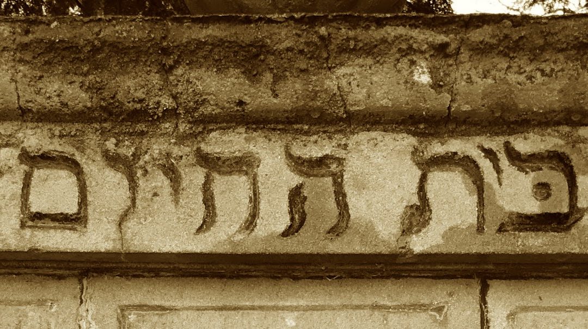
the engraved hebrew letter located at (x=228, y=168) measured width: 8.1 centimeters.
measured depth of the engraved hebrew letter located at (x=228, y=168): 119.1 centimeters.
